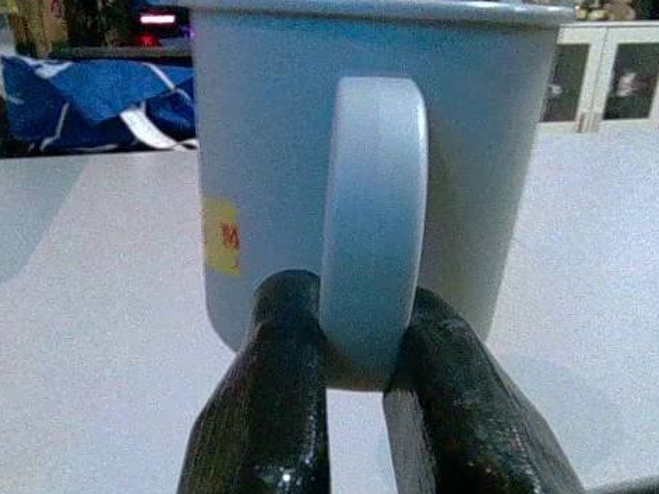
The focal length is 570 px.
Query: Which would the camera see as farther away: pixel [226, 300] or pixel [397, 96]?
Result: pixel [226, 300]
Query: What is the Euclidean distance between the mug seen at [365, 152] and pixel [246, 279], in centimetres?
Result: around 5.5 centimetres
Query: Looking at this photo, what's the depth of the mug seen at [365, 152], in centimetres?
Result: around 8.1 centimetres
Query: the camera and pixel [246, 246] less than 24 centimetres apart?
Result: yes
